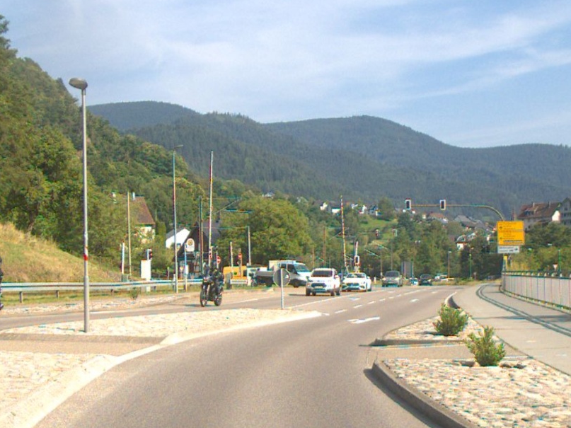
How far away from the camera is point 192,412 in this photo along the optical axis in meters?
12.6

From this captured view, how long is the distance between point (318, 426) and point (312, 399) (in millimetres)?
2888

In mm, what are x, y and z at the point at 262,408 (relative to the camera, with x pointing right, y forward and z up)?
(-272, 13278, -2166)

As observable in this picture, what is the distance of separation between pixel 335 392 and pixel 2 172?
62.7 metres

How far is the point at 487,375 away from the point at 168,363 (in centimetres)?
725

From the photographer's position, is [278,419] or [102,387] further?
[102,387]

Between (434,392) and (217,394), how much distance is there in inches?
119

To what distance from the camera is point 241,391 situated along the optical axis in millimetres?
15370

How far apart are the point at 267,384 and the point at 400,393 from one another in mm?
2801

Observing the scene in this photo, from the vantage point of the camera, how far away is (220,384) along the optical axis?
54.0 ft

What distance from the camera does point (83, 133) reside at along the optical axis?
24.6m

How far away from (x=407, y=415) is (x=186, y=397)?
302cm

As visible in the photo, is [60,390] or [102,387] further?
[102,387]

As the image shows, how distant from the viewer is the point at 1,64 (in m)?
79.4

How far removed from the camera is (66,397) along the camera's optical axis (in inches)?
533

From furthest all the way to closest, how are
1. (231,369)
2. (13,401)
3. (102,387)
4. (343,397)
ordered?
(231,369)
(102,387)
(343,397)
(13,401)

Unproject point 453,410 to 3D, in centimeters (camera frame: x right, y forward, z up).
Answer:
(173, 1175, -193)

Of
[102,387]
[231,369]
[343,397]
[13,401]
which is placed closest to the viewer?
[13,401]

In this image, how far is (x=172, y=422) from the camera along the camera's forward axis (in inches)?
454

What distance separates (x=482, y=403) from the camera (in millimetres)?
12042

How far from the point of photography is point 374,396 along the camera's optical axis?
48.3 feet

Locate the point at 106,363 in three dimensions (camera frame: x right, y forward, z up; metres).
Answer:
(-3.24, 20.55, -2.58)

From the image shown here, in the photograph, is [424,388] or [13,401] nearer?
[13,401]
